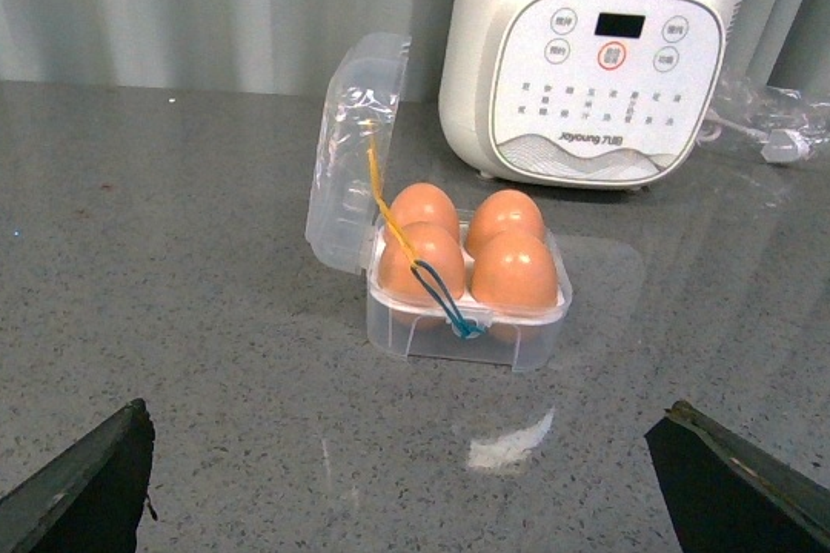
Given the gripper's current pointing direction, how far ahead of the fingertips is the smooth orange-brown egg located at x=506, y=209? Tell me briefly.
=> Roughly 23.0 cm.
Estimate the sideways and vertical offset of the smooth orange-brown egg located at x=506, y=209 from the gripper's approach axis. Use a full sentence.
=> It's 7.7 cm right and 5.5 cm down in the gripper's frame.
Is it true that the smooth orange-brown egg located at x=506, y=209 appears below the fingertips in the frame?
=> No.
